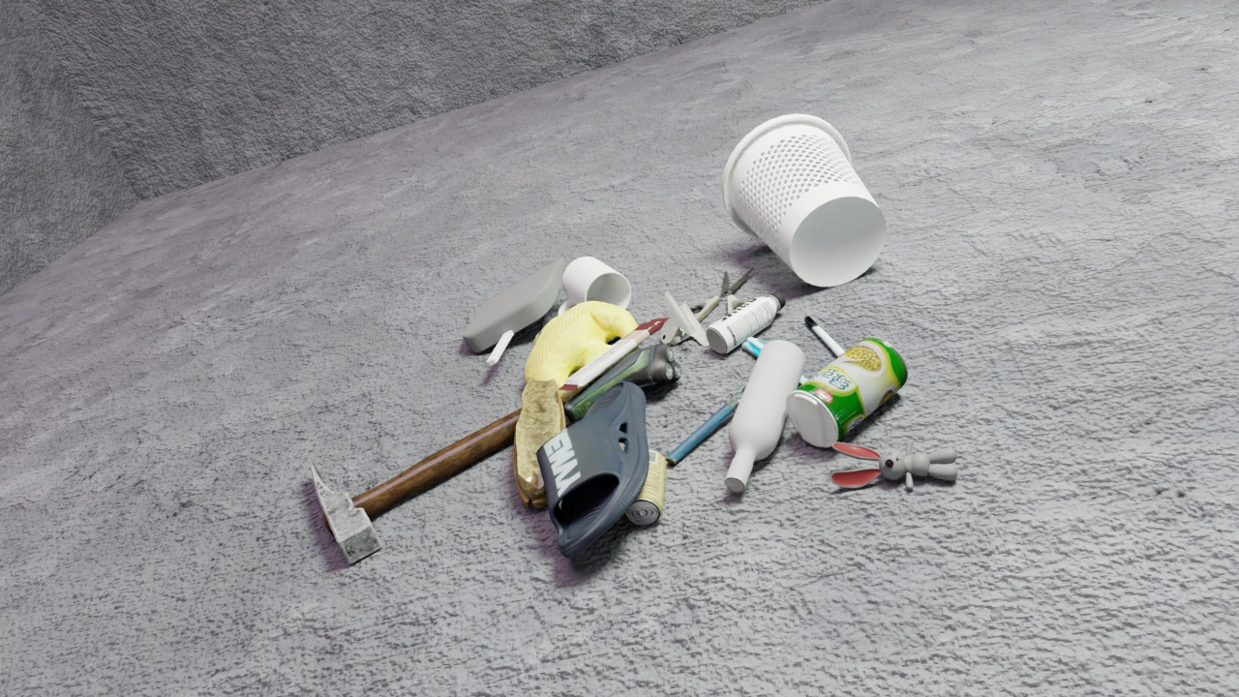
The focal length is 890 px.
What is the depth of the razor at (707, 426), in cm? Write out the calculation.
Edges: (667, 463), (739, 401)
Actual size across the line of sight ≈ 10.5 cm
Size in the image = √((739 − 667)² + (463 − 401)²) = 95 px
Depth = focal length × actual size ÷ size in the image = 890 × 10.5 ÷ 95 = 98.4 cm
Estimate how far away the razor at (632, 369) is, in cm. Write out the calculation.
Edges: (563, 404), (676, 360)
Actual size across the line of sight ≈ 14.6 cm
Size in the image = √((676 − 563)² + (404 − 360)²) = 121 px
Depth = focal length × actual size ÷ size in the image = 890 × 14.6 ÷ 121 = 107.4 cm
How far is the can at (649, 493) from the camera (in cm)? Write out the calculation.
Edges: (663, 456), (637, 525)
Actual size across the line of sight ≈ 7.6 cm
Size in the image = √((663 − 637)² + (525 − 456)²) = 74 px
Depth = focal length × actual size ÷ size in the image = 890 × 7.6 ÷ 74 = 91.4 cm
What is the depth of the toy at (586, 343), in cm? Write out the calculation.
Edges: (527, 385), (626, 309)
Actual size across the line of sight ≈ 16.6 cm
Size in the image = √((626 − 527)² + (385 − 309)²) = 125 px
Depth = focal length × actual size ÷ size in the image = 890 × 16.6 ÷ 125 = 118.2 cm
